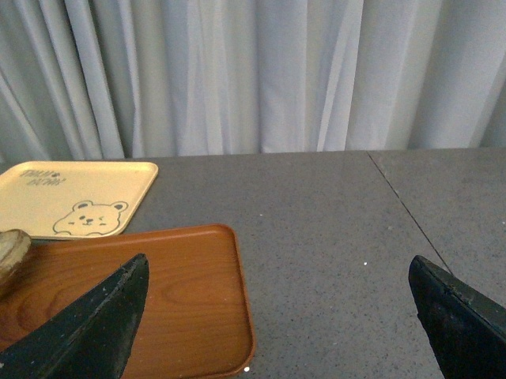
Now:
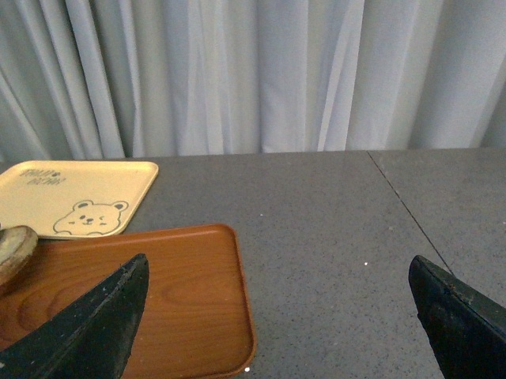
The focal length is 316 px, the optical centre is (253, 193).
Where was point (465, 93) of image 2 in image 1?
[464, 93]
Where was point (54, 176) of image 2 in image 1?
[53, 177]
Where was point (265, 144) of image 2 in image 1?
[264, 144]
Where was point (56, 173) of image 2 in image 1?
[56, 173]
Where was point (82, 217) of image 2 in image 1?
[82, 217]
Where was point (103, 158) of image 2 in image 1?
[102, 158]
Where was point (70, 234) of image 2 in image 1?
[70, 235]
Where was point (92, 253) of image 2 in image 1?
[91, 253]
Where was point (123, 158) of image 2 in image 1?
[123, 158]
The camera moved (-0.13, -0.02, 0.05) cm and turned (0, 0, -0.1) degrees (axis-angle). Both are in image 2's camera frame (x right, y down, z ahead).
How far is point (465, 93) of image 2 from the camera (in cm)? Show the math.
In image 1: (464, 93)
Lens distortion: small
Without the rotation = (464, 93) rotated by (0, 0, 0.1) degrees = (464, 93)
Disparity in x = 464 - 465 = -1 px, too small to triangulate
Depth by eye ≈ 62.1 cm
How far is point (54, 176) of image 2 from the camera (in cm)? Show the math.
In image 1: (53, 177)
Lens distortion: small
Without the rotation = (53, 177) rotated by (0, 0, 0.1) degrees = (53, 177)
Disparity in x = 53 - 54 = -1 px, too small to triangulate
Depth by eye ≈ 62.1 cm
